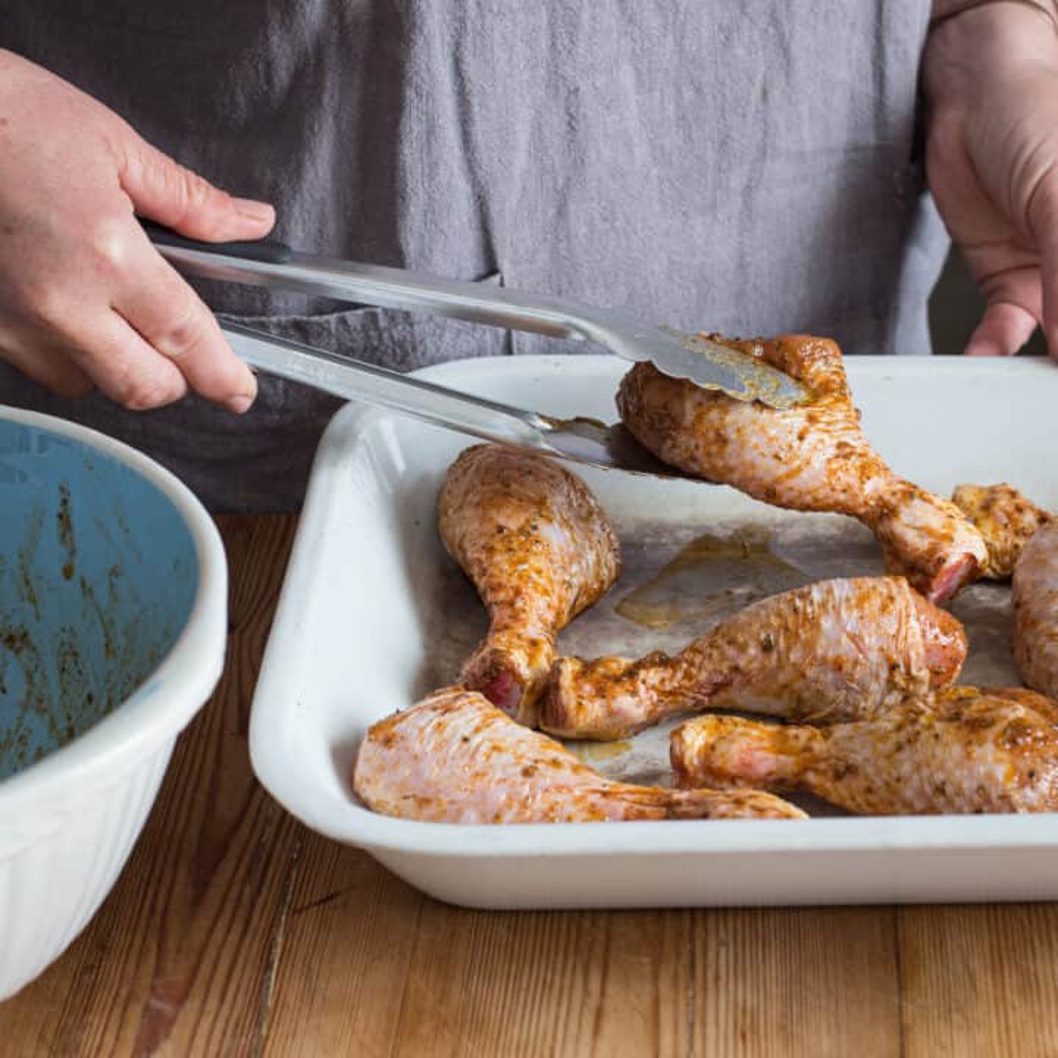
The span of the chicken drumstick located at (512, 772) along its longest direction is 0.13m.
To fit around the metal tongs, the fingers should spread 0.04m.
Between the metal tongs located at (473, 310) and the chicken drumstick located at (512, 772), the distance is 0.16m.
